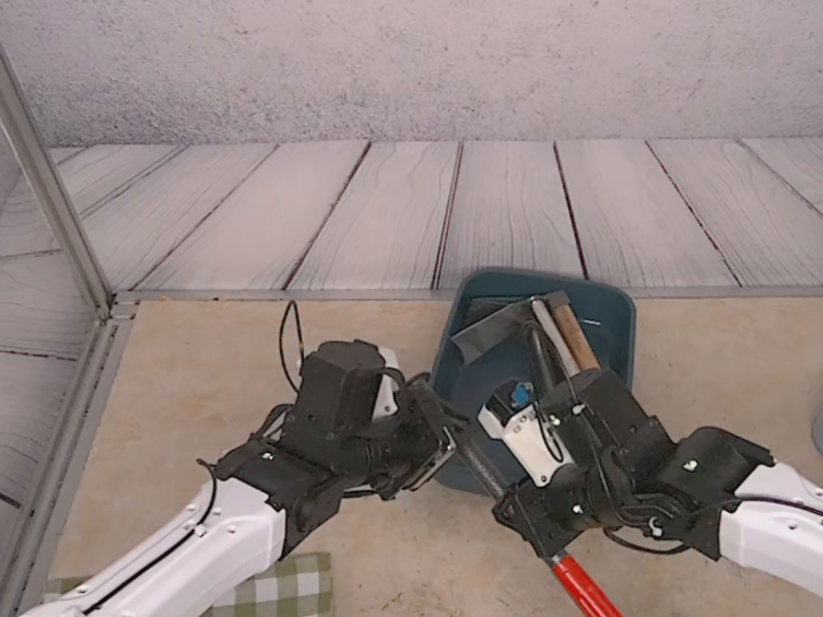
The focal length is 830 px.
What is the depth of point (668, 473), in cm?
57.7
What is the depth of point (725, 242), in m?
1.215
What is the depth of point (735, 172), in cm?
112.0
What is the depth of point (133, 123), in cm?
105.5
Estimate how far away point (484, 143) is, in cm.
107.9
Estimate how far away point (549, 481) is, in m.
0.712
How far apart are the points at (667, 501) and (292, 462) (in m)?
0.277
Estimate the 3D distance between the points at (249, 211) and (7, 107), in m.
0.318
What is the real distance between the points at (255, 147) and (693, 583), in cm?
76.6
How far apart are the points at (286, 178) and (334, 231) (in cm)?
10.9
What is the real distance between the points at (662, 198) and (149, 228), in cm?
72.8
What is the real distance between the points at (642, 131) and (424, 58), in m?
0.300
